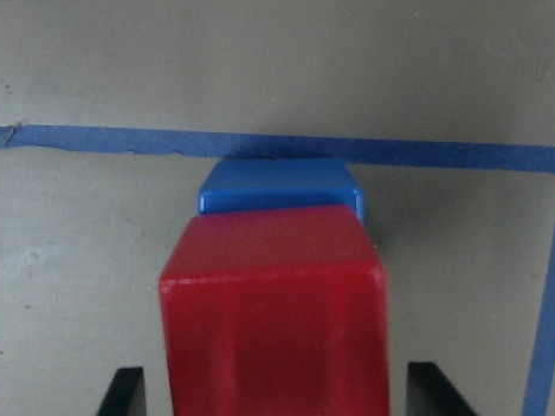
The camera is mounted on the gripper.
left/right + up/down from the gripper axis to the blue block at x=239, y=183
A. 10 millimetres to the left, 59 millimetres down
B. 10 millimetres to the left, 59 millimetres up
B.
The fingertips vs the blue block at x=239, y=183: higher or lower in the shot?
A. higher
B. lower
B.
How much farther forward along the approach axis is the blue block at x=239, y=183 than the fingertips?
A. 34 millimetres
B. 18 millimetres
B.
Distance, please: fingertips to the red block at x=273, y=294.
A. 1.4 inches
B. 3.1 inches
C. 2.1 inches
C.
